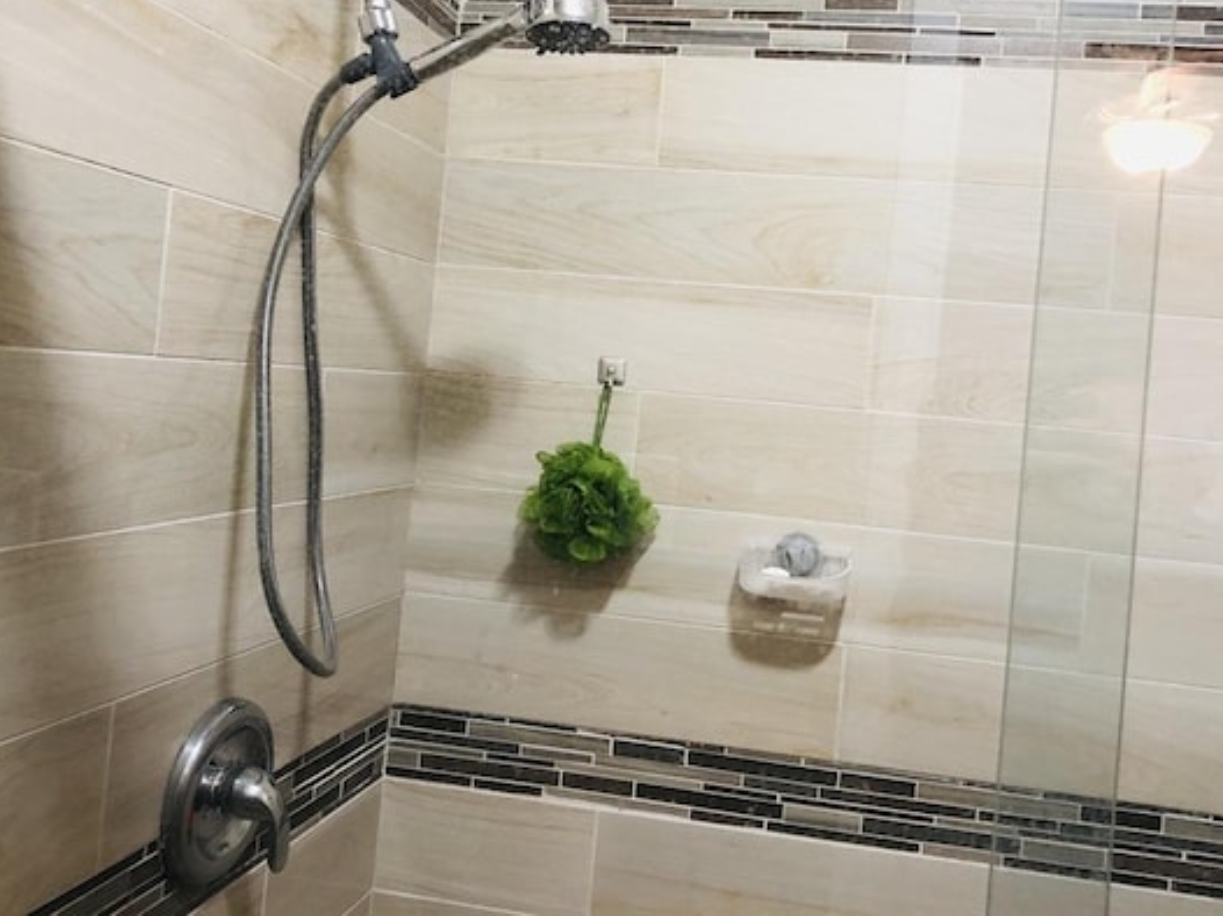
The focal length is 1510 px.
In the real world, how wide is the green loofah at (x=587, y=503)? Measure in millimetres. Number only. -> 135
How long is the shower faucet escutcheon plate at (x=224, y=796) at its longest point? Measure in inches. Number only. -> 6.7
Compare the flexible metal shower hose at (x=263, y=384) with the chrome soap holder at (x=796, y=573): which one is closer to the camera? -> flexible metal shower hose
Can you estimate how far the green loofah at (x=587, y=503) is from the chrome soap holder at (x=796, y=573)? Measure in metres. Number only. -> 0.240
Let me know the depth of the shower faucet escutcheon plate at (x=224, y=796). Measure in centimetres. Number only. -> 136.3
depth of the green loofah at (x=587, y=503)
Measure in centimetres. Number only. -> 164.2
